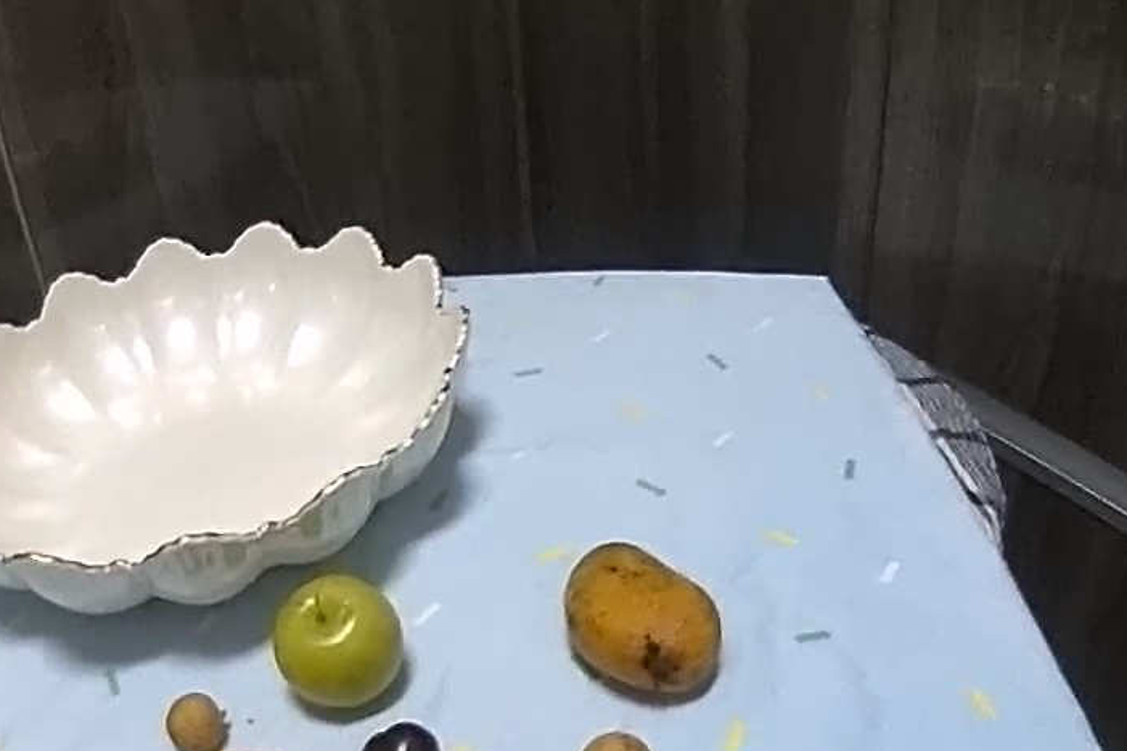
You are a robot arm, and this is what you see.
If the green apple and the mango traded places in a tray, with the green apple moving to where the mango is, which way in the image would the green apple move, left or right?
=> Right
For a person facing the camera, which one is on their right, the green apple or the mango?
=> The green apple
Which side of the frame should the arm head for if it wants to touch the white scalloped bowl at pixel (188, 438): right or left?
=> Left
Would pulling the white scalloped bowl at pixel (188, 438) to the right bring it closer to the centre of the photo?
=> Yes
